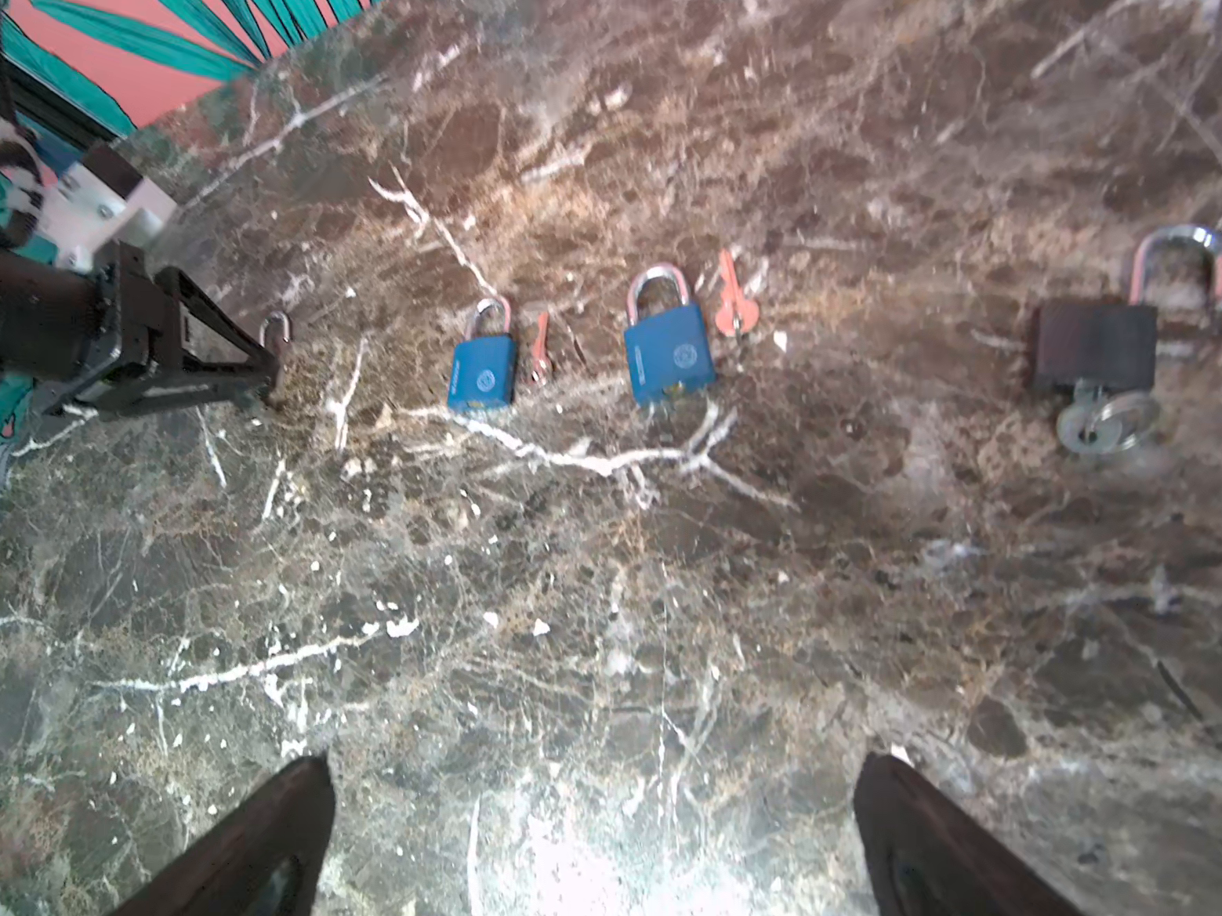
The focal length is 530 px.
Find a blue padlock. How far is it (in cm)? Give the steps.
Position in the image: (668, 351)
Opposite edges: (625, 340), (704, 323)
Span in pixels = √((704 − 625)² + (340 − 323)²) = 81 px
Actual span ≈ 3.7 cm
Distance = focal length × actual span / span in pixels = 530 × 3.7 / 81 = 24.2 cm
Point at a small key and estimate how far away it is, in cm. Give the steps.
Position in the image: (542, 367)
Opposite edges: (542, 313), (542, 385)
Span in pixels = 385 − 313 = 72 px
Actual span ≈ 3.9 cm
Distance = focal length × actual span / span in pixels = 530 × 3.9 / 72 = 28.7 cm
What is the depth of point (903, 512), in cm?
19.9
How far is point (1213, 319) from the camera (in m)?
0.17
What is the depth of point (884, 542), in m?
0.20
